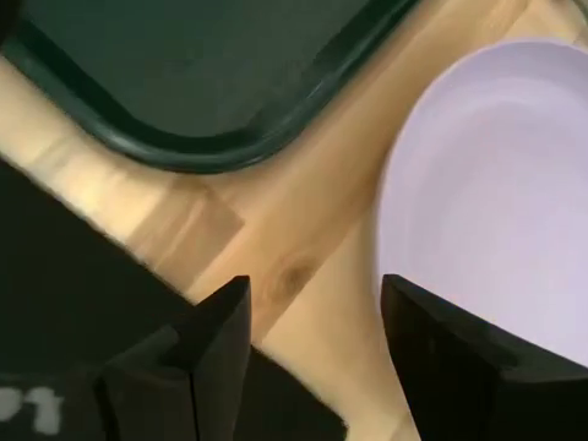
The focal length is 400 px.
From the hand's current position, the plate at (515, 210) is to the right.
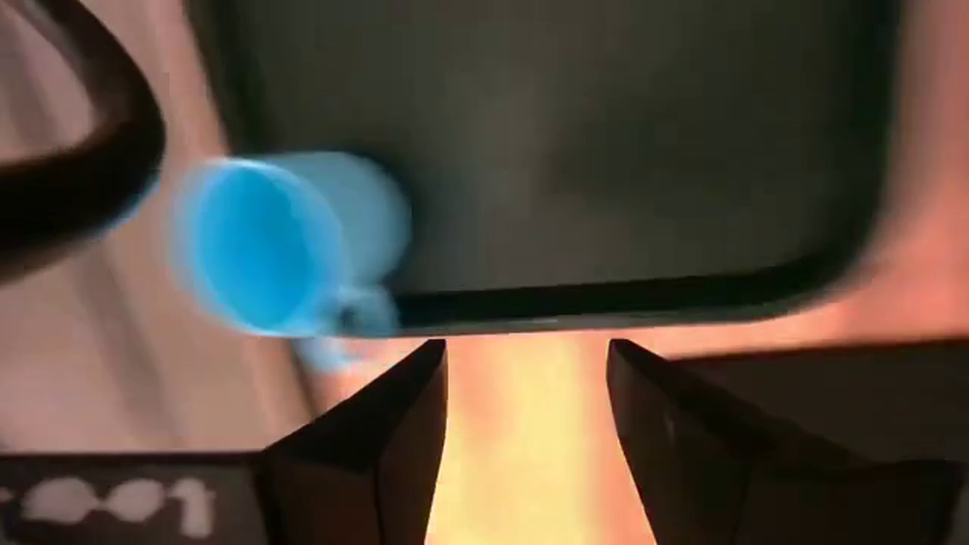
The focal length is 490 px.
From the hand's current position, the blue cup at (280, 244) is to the left.
